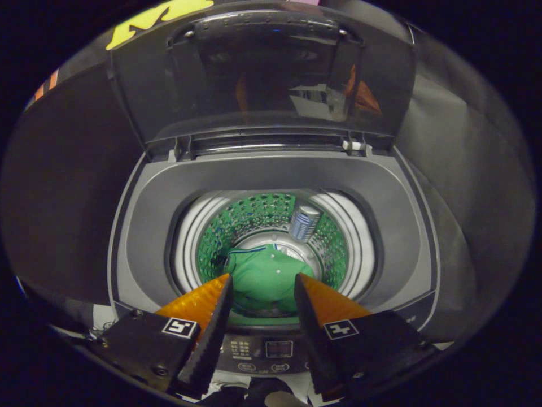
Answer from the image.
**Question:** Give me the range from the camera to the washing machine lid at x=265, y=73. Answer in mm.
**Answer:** around 147mm

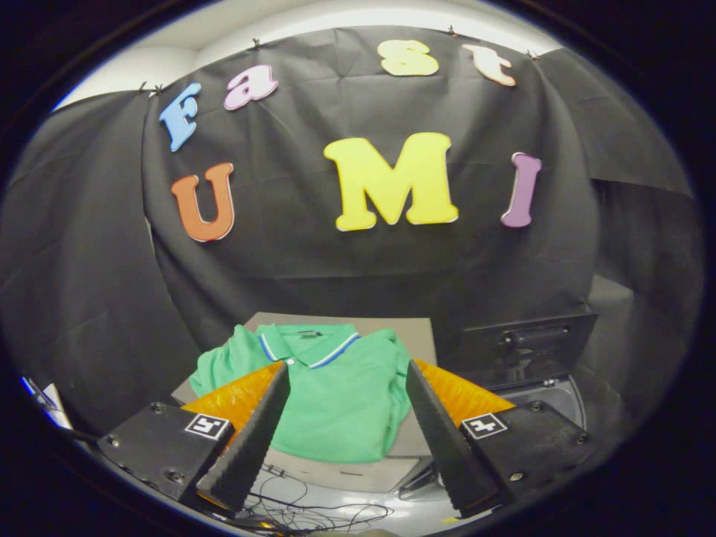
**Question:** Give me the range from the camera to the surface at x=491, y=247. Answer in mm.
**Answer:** around 701mm

